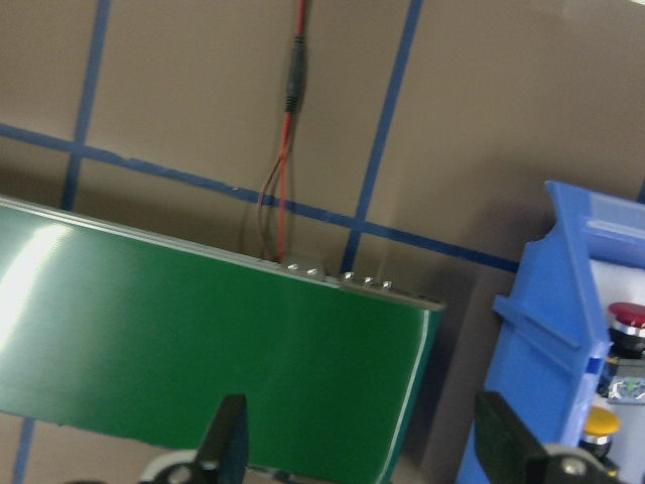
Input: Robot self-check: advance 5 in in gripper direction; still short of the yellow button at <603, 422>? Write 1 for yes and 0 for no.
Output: 1
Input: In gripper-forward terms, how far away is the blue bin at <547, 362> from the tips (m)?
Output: 0.163
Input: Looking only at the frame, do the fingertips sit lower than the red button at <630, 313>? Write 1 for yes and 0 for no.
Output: 1
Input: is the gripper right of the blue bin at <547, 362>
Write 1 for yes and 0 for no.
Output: 0
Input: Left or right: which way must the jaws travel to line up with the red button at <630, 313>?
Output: right
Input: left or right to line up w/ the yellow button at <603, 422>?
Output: right
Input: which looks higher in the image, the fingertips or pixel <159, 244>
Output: pixel <159, 244>
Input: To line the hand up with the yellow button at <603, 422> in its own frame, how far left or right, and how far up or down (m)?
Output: right by 0.211, down by 0.109
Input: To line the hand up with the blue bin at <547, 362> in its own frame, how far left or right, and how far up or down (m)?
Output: right by 0.142, down by 0.042
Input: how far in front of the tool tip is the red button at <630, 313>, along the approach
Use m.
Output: 0.212
